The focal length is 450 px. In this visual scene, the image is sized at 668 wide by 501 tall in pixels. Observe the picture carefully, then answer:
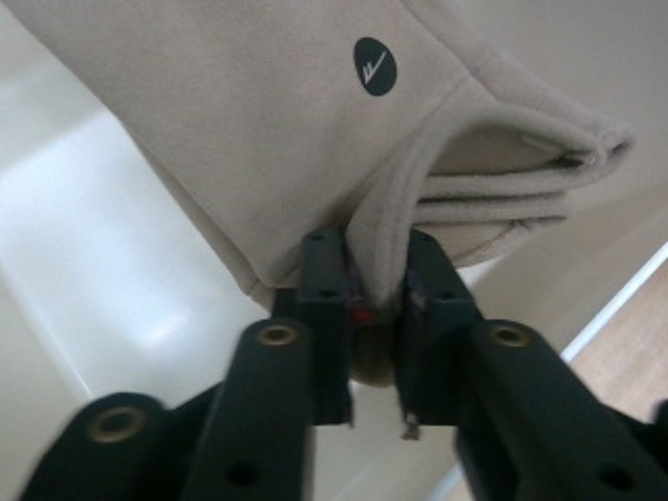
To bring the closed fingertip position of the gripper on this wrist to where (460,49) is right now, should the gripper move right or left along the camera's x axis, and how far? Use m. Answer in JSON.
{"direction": "right", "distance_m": 0.029}

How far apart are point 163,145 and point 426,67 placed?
77 millimetres

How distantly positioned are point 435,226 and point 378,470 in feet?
0.339

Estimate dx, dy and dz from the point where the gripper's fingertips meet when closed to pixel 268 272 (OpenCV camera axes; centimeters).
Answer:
(-2.5, -0.2, 0.8)

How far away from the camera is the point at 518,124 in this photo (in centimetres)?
10.6

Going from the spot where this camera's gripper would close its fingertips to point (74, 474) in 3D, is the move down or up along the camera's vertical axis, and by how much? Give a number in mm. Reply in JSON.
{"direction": "down", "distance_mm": 16}

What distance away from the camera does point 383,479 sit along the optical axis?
17.2 cm

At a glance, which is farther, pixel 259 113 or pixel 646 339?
pixel 646 339

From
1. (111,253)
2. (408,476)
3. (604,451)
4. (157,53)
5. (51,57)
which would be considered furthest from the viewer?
(51,57)

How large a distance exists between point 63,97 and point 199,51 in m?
0.170

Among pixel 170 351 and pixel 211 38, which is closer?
pixel 211 38

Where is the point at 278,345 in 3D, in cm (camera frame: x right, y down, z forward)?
(-0.8, 1.4, 6.8)

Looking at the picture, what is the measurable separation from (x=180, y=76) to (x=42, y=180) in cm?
15.0

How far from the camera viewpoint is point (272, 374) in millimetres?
62

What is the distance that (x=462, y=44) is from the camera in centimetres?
12.9

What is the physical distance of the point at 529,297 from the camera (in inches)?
7.84

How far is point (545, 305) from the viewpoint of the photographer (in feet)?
0.648

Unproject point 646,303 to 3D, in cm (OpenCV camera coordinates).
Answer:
(13.6, 2.3, 19.9)

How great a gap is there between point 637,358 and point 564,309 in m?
0.033

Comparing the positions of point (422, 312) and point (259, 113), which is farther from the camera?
point (259, 113)

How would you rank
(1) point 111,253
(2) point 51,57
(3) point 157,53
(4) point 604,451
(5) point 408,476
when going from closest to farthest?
(4) point 604,451
(3) point 157,53
(5) point 408,476
(1) point 111,253
(2) point 51,57

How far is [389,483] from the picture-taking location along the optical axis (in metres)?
0.172

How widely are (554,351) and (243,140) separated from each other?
3.64 inches

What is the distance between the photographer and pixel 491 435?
0.066m

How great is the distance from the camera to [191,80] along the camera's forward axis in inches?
4.69

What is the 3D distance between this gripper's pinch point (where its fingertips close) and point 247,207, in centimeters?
3.8

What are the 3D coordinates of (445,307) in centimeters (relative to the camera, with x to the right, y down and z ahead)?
(1.9, 1.0, 7.6)
